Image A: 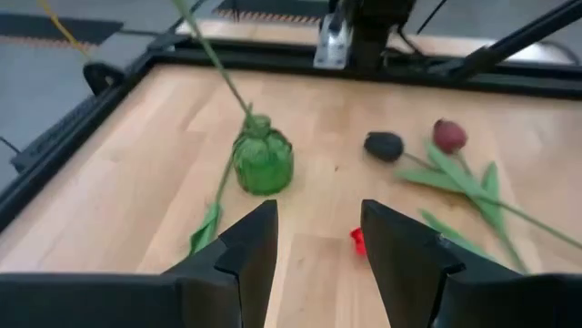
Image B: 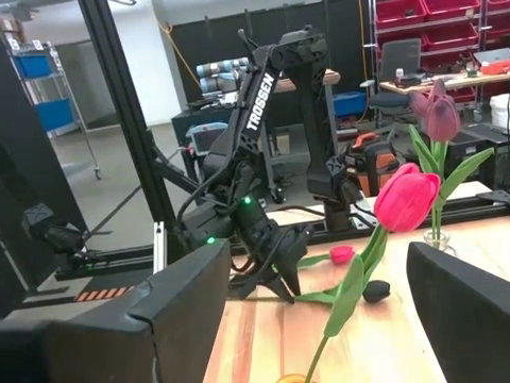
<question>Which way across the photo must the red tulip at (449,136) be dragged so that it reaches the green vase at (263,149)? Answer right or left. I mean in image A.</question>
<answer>left</answer>
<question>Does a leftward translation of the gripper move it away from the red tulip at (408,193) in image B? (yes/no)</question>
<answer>yes</answer>
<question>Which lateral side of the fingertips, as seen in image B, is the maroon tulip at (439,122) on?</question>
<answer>right</answer>
